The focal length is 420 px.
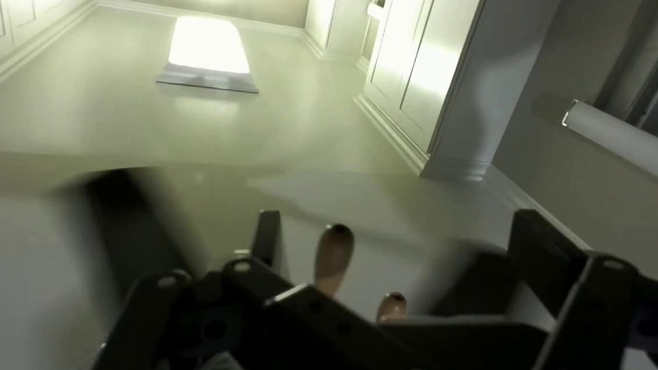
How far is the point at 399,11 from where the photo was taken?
2.27m

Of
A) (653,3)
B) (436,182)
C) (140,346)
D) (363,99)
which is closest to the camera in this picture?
(140,346)

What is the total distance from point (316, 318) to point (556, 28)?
196.1cm

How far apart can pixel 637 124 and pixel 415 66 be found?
0.94 meters

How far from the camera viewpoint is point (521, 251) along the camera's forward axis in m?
0.16

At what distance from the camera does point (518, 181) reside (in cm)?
184.7

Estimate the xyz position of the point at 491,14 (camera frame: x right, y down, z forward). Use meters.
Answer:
(0.621, -0.652, 1.648)

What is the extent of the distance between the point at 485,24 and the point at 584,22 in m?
0.34

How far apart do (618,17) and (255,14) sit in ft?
10.40

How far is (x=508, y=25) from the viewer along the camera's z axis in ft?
5.52

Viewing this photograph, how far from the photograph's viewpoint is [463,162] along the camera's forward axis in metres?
1.94

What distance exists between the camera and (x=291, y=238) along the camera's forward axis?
1.33 m

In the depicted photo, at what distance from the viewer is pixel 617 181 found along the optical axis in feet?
4.71

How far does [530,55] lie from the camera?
1767mm

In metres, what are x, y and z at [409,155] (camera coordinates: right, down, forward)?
(0.379, -0.139, 2.012)

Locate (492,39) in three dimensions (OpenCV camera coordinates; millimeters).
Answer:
(643, -573, 1693)

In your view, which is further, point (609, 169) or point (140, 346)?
point (609, 169)

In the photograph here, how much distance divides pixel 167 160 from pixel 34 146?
451mm

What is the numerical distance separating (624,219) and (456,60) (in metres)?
0.82

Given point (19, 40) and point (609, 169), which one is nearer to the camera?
point (609, 169)

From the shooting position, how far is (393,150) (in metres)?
2.11

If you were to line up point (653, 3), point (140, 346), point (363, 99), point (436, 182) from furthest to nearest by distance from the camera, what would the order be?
point (363, 99)
point (436, 182)
point (653, 3)
point (140, 346)

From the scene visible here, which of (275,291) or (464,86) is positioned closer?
(275,291)
